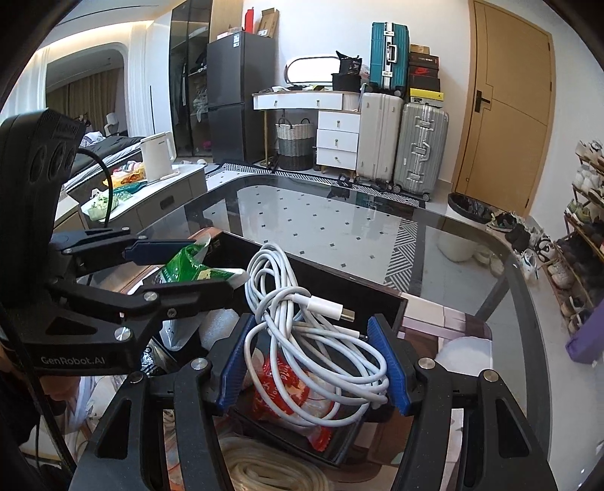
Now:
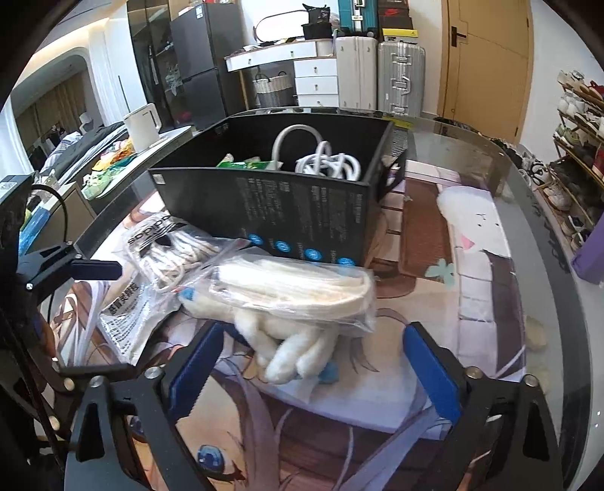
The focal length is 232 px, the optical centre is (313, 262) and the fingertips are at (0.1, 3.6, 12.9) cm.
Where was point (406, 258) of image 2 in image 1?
[378, 446]
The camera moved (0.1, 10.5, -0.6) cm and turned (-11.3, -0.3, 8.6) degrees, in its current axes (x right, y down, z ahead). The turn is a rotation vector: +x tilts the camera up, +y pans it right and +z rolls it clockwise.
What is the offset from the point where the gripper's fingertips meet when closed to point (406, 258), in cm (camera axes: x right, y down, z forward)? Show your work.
Same point in image 1: (378, 446)
Lens distortion: too large to triangulate
Estimated depth ≈ 16.0 cm
Right of the camera ≈ 6.8 cm
Down from the camera ≈ -0.2 cm
Offset = (right, down, depth) - fingertips = (6.8, -0.2, 16.0) - (0.1, 3.6, 12.9) = (6.7, -3.8, 3.1) cm
If I closed now, would that point be between the fingertips? no
